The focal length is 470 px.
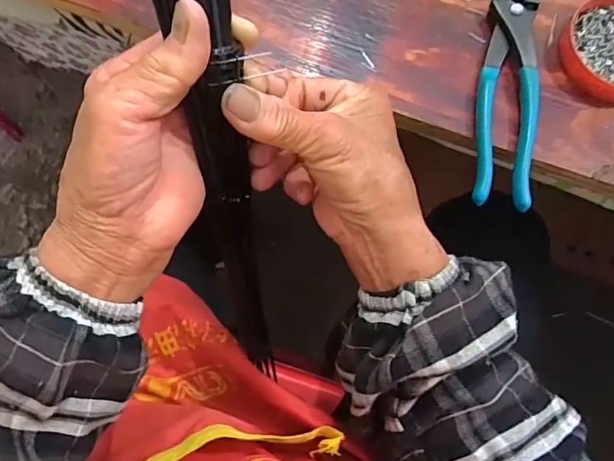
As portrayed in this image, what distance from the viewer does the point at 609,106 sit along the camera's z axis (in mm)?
337

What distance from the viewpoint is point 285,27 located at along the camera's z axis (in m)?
0.354

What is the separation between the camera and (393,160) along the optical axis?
9.65 inches

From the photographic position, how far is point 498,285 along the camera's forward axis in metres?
0.246

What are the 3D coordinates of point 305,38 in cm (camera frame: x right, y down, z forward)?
(-0.1, -14.2, 35.1)

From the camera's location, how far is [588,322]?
45.14 inches

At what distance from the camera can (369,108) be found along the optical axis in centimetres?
25.8

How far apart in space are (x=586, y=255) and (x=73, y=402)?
3.955 feet

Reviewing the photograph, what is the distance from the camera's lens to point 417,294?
246mm

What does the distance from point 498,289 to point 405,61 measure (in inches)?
7.39

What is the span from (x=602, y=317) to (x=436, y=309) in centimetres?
111.9

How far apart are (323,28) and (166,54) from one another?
0.188 meters

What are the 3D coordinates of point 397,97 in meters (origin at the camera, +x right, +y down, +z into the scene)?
(0.065, -0.095, 0.335)

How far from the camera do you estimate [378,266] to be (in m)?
0.257

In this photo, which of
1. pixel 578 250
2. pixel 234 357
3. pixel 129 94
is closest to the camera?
pixel 129 94

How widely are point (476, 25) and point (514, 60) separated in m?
0.041

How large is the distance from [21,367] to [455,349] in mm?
202

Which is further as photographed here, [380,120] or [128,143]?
[380,120]

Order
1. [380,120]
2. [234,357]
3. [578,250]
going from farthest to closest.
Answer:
[578,250]
[234,357]
[380,120]

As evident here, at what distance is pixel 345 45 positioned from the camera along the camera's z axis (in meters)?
0.352

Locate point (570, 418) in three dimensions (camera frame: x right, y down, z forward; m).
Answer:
(0.150, 0.107, 0.261)

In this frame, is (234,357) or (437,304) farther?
(234,357)

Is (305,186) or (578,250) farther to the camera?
(578,250)
